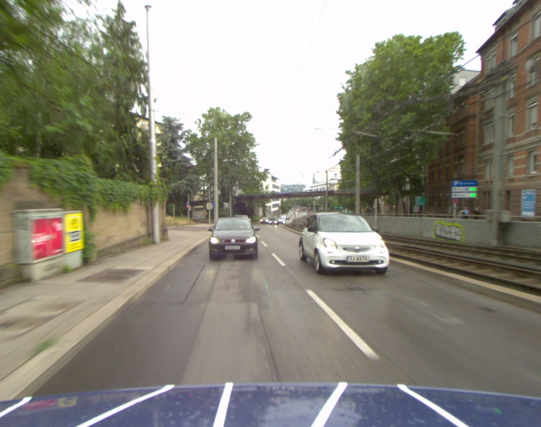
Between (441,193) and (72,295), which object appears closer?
(72,295)

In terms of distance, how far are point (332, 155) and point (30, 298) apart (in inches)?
818

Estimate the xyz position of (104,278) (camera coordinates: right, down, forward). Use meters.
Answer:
(-4.02, 1.54, 7.55)

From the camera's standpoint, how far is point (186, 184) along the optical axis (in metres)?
57.1

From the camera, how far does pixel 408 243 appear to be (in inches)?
721

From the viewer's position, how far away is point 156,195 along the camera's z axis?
1477cm

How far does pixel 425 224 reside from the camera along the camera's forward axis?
2309cm

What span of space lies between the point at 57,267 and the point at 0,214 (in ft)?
5.84

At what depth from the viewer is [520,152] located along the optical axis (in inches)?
1192

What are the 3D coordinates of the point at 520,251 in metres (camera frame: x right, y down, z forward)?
(9.34, 1.46, 14.19)

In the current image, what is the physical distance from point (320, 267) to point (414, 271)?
2.29 meters

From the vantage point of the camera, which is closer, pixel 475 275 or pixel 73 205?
pixel 73 205

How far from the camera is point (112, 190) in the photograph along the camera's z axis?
10525 mm

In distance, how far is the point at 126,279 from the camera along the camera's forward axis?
7.45 m

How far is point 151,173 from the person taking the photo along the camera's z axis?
14711 millimetres

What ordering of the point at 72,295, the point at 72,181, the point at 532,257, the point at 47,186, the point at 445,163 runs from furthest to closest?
the point at 445,163
the point at 532,257
the point at 72,181
the point at 47,186
the point at 72,295

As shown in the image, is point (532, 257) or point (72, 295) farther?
point (532, 257)

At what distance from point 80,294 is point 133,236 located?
7.29 m

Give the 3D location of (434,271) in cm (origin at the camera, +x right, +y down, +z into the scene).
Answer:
(439, 161, 994)

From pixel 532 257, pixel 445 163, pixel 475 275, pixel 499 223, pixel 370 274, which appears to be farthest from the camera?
pixel 445 163

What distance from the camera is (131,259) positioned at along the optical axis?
10.4 m

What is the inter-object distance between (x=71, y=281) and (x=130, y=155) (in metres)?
10.0

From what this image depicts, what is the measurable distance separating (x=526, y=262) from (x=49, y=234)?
1321 cm
